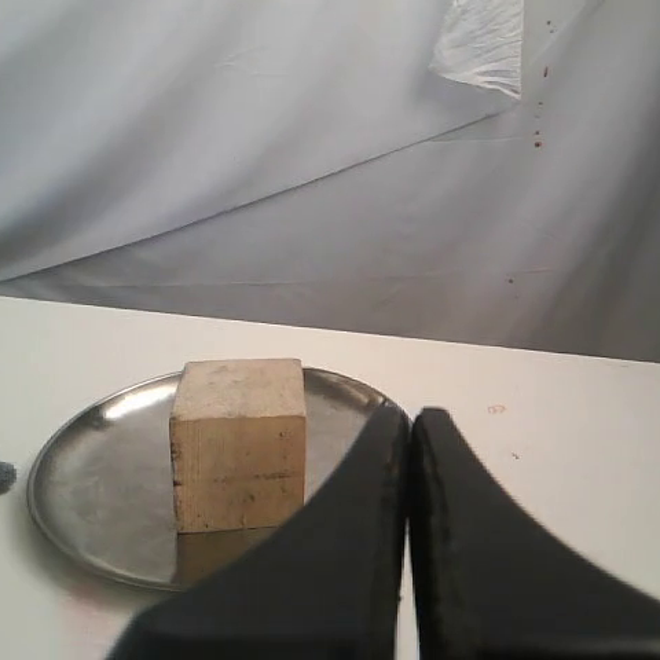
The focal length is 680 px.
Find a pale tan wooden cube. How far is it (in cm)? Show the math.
Location: (238, 420)
Edges: (234, 361), (243, 527)
Span in pixels = √((243 - 234)² + (527 - 361)²) = 166 px
Physical span ≈ 10.6 cm
Distance from the camera = focal length · physical span / span in pixels = 680 · 10.6 / 166 = 43.4 cm
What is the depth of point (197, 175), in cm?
119.6
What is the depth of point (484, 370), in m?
0.661
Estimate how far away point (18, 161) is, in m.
1.193
